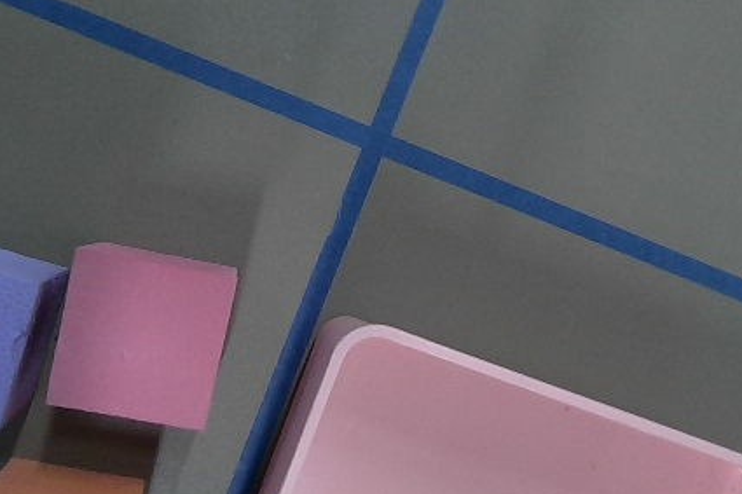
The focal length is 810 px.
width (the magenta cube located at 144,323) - 58 mm
